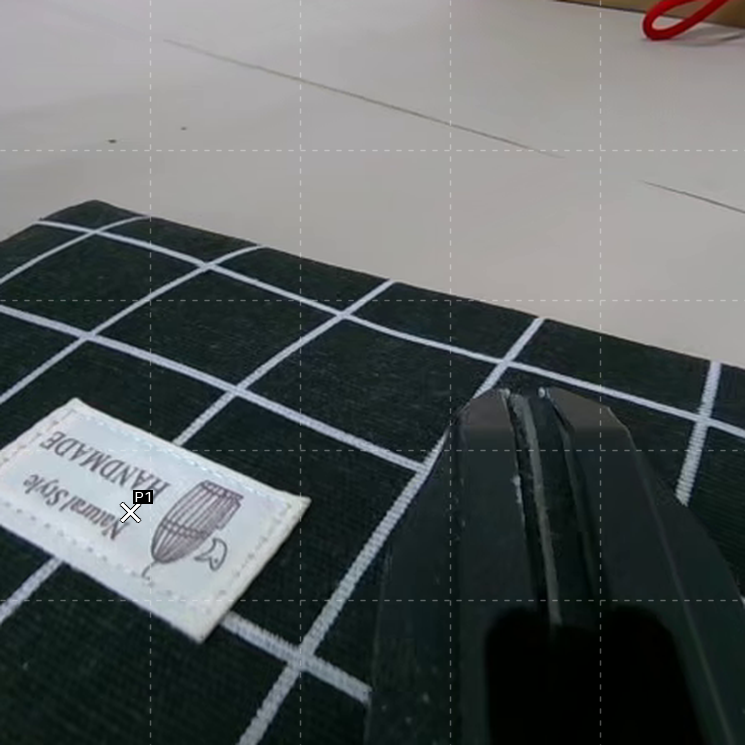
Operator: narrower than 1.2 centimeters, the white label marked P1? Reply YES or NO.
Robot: NO
